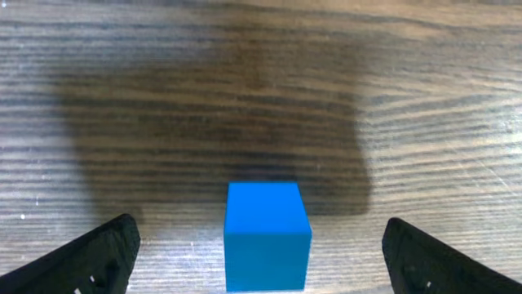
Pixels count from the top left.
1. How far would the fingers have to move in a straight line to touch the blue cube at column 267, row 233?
The fingertips are 25 millimetres from the blue cube at column 267, row 233.
